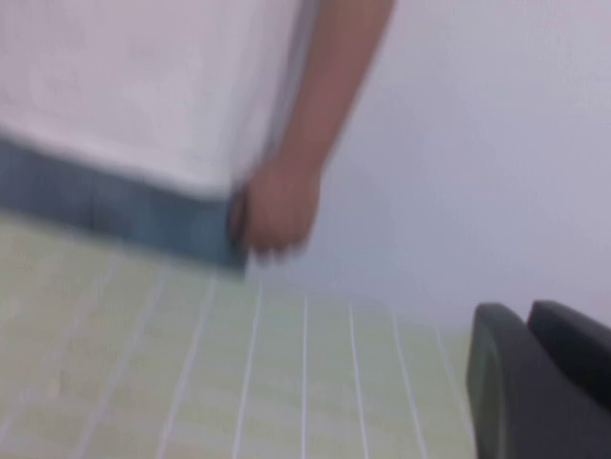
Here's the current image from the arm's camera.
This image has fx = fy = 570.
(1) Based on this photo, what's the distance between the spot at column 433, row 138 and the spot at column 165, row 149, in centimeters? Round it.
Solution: roughly 31 centimeters
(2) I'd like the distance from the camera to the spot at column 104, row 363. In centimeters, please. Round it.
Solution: roughly 44 centimeters
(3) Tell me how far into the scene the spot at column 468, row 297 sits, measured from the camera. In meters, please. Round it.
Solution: roughly 0.75 meters
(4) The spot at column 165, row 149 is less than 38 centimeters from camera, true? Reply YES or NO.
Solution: NO
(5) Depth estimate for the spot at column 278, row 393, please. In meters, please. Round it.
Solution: roughly 0.47 meters
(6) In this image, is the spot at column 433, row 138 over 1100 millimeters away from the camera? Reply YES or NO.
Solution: NO
